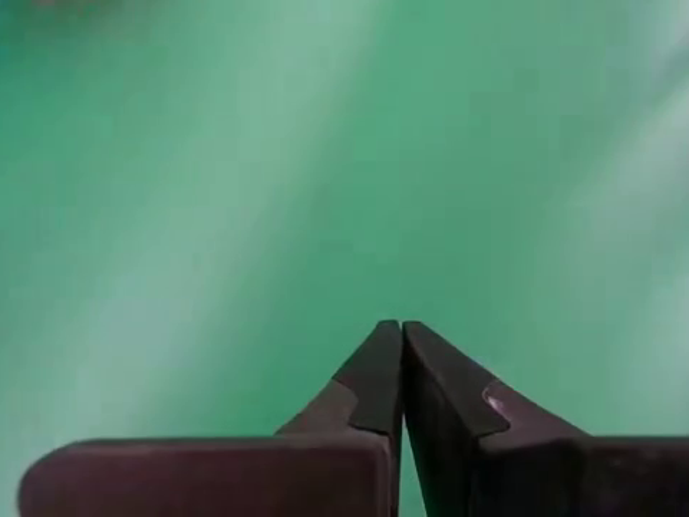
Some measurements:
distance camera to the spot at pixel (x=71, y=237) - 19.6 centimetres
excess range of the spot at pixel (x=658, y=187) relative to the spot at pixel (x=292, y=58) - 6.0 centimetres
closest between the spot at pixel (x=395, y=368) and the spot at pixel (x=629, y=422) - The spot at pixel (x=395, y=368)
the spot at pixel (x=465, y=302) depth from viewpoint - 24.2 centimetres
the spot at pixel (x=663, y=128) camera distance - 33.5 centimetres
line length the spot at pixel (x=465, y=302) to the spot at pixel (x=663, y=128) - 22.9 centimetres
